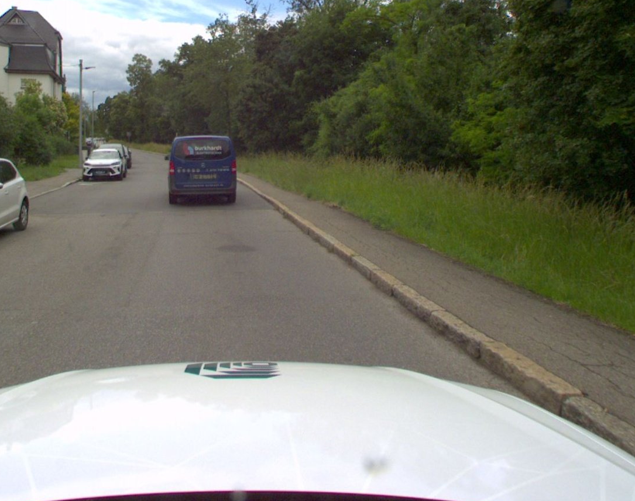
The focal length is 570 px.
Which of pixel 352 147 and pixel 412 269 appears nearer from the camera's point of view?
pixel 412 269

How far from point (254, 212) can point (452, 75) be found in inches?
396

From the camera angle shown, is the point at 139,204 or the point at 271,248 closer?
the point at 271,248

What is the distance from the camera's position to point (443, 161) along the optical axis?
1813 centimetres

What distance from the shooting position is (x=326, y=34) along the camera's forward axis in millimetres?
35888

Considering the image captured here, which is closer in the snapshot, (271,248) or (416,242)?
(271,248)

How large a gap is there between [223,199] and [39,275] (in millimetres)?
9612

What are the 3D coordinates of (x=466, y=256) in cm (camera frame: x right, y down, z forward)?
(198, 3, 843)

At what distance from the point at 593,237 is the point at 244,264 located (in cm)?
465

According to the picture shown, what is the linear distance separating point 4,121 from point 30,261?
19.4m

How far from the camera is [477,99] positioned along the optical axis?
17461mm

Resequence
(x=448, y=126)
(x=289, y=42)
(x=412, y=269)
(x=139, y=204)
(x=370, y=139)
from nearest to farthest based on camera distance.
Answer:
(x=412, y=269)
(x=139, y=204)
(x=448, y=126)
(x=370, y=139)
(x=289, y=42)

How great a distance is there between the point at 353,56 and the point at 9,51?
126ft

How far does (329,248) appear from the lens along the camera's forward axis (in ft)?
29.2

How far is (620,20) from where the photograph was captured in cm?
828

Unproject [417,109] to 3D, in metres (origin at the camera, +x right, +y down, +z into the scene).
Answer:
(2.98, -4.26, 17.54)

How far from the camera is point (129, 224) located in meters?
11.1

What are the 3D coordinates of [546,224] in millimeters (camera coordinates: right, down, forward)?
(3473, -463, 9620)

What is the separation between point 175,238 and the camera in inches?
376

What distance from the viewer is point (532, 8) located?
31.7ft

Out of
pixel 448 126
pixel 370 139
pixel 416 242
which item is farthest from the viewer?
pixel 370 139

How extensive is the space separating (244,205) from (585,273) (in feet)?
28.4

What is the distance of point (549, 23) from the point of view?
951cm
